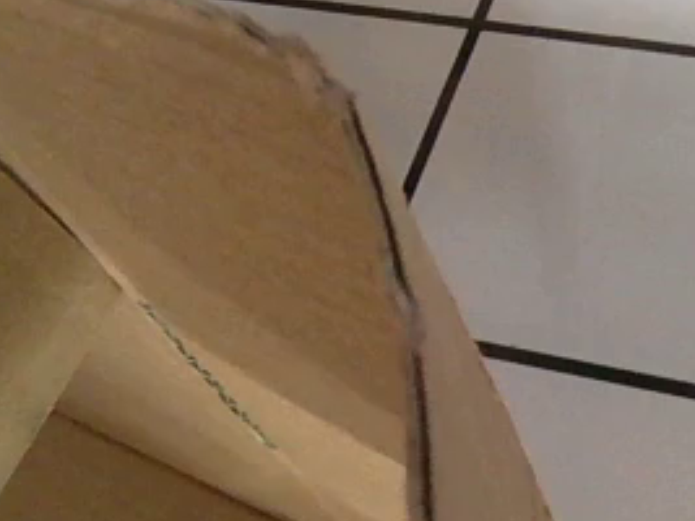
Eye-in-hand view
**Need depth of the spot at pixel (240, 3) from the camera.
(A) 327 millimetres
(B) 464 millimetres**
A

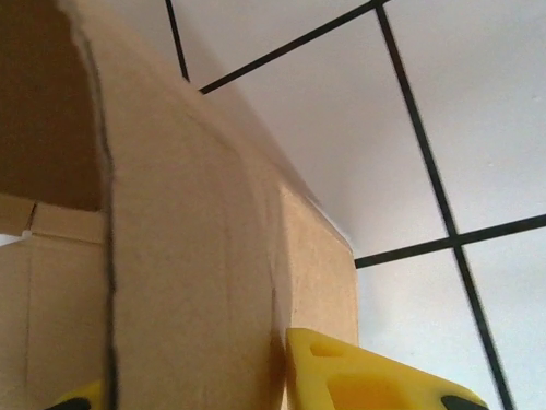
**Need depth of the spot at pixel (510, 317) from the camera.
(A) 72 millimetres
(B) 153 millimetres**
B

